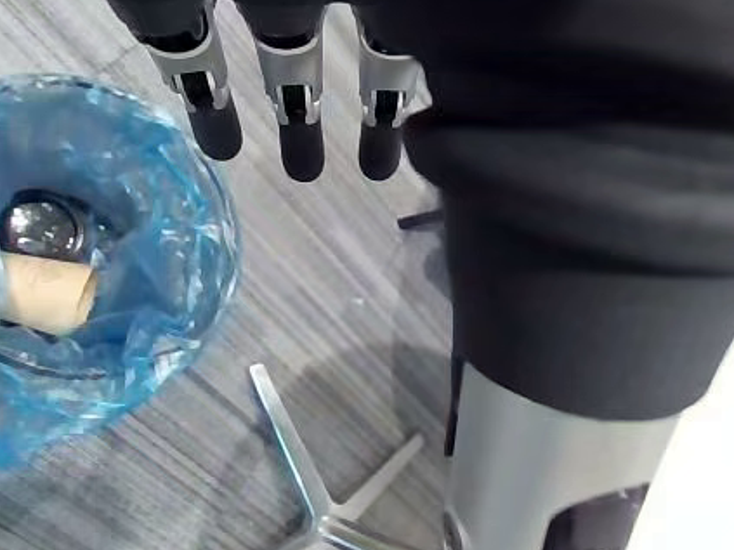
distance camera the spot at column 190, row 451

64.1 centimeters

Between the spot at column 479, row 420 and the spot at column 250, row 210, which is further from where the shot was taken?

the spot at column 250, row 210

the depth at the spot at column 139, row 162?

45.1 centimeters

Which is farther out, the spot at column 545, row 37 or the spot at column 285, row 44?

the spot at column 285, row 44

